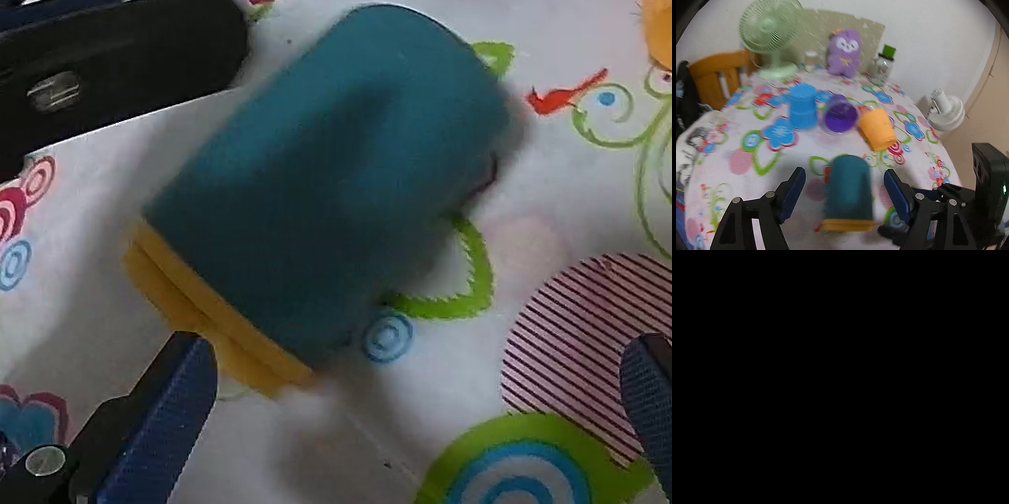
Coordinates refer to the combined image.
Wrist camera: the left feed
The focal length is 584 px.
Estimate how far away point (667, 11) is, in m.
0.16
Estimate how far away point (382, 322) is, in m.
0.17
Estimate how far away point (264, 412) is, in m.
0.17
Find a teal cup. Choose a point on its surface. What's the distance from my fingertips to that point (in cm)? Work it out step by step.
Where the fingertips would meet: at (422, 344), depth ≈ 12.9 cm
Teal cup: at (319, 181), depth ≈ 14.4 cm
Ahead = object depth − fingertip depth = 14.4 − 12.9 = 1.5 cm
Right of the fingertips ≈ -2.6 cm
Down from the fingertips ≈ -3.7 cm
Distance = √(ahead² + right² + down²) = √(1.5² + (-2.6)² + (-3.7)²) = 4.8 cm
